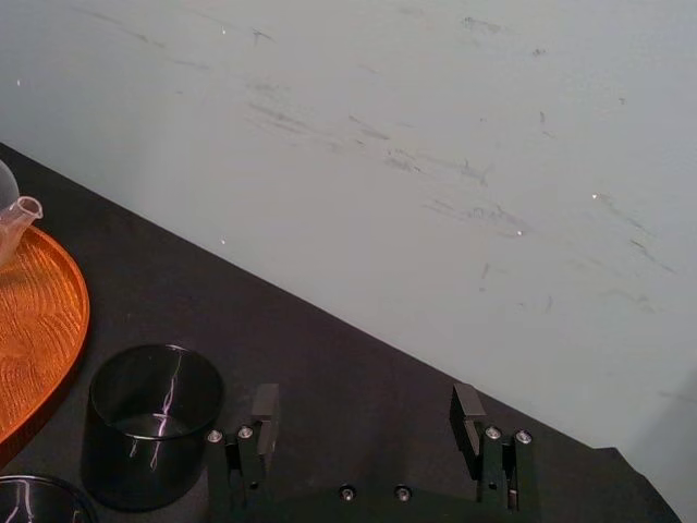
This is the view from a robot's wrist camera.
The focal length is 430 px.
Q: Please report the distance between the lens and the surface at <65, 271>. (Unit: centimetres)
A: 35.2
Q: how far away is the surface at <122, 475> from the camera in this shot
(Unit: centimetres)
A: 21.2
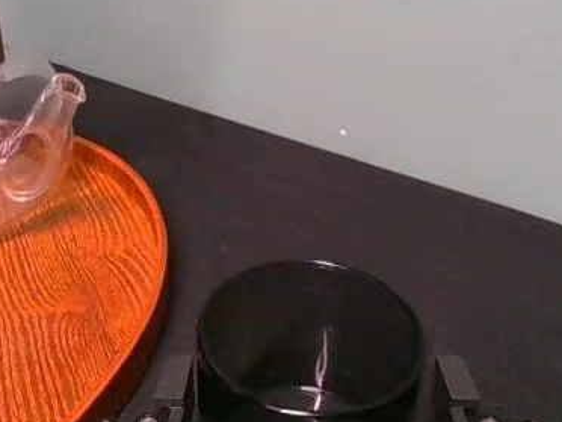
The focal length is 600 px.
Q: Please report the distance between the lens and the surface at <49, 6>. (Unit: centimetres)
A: 54.8
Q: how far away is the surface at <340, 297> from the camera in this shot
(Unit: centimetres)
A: 20.0
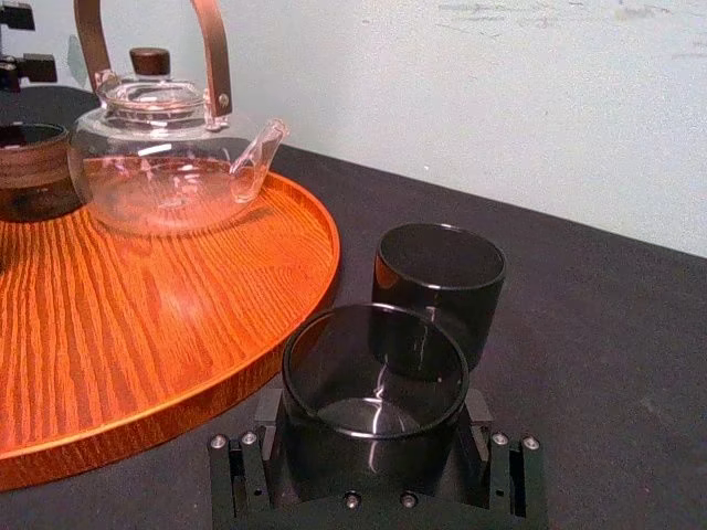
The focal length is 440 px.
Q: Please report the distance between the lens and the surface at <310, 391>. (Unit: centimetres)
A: 18.5
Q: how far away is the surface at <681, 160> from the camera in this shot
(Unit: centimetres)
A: 35.4
